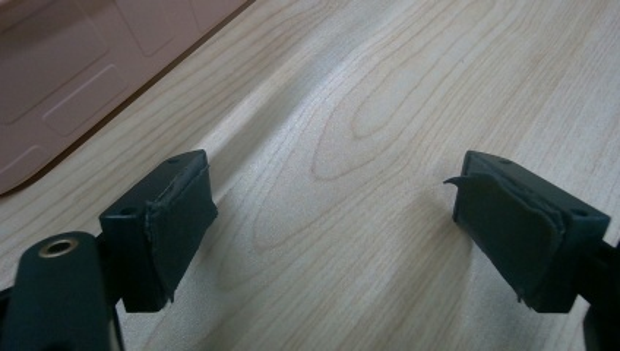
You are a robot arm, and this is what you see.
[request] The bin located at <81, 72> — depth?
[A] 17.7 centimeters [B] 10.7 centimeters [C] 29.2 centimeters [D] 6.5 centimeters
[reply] B
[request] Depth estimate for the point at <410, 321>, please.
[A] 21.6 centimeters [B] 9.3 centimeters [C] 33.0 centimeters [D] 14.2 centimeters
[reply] B
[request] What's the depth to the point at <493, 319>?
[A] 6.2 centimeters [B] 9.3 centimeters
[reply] B
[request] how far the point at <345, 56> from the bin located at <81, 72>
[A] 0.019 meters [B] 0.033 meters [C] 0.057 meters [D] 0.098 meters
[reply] D
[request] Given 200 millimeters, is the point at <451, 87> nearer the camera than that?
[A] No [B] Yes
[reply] B
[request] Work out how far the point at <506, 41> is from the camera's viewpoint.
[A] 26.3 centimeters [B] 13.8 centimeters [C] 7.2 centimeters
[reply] B
